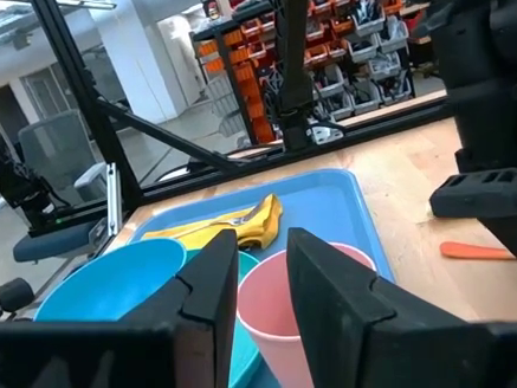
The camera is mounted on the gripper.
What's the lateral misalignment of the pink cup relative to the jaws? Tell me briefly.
1.5 centimetres to the right or so.
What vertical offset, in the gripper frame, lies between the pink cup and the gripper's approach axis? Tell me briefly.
9.9 centimetres down.
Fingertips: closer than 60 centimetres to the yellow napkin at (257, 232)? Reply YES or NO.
YES
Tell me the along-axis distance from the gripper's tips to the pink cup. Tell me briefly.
Roughly 9.4 centimetres.
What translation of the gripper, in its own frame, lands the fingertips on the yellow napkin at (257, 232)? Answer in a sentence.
It's 2.9 centimetres to the right, 16.3 centimetres down and 30.1 centimetres forward.
